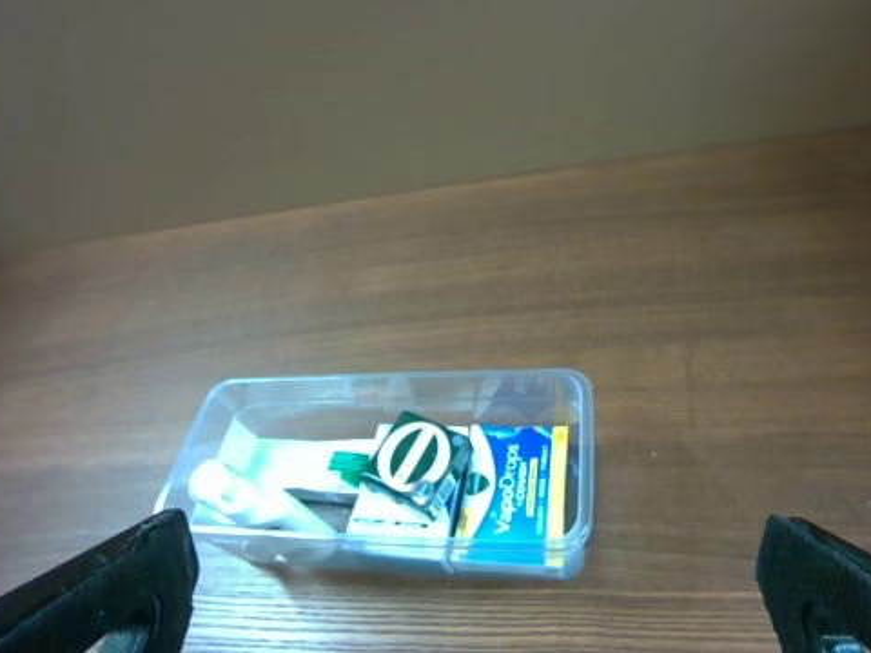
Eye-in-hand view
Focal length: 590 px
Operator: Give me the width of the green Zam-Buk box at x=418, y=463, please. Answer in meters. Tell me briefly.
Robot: Side to side, the width of the green Zam-Buk box at x=418, y=463 is about 0.068 meters.
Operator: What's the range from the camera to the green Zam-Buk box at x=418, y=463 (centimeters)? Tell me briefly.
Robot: Along the camera's viewing axis, the green Zam-Buk box at x=418, y=463 is 43.5 centimeters out.
